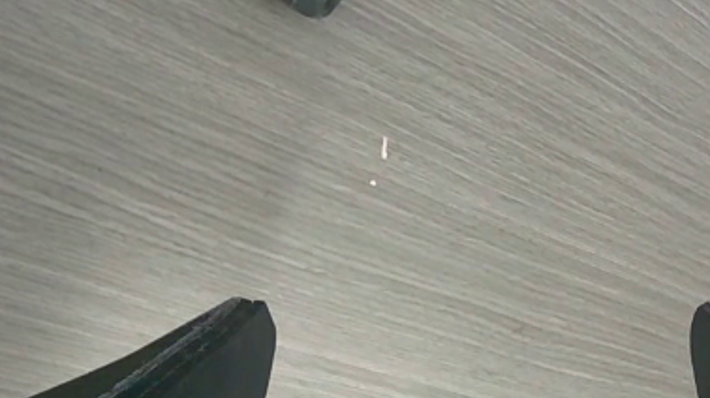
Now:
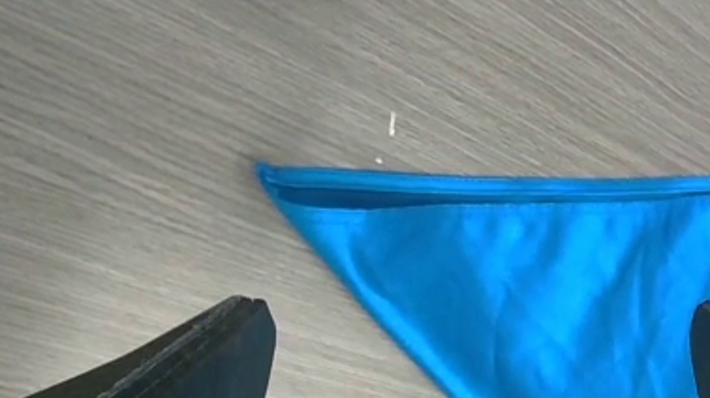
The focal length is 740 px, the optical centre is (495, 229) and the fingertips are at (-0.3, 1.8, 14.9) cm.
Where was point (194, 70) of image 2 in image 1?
[195, 104]
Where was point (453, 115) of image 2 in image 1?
[443, 137]
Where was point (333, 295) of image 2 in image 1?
[333, 312]
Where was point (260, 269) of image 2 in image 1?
[262, 289]
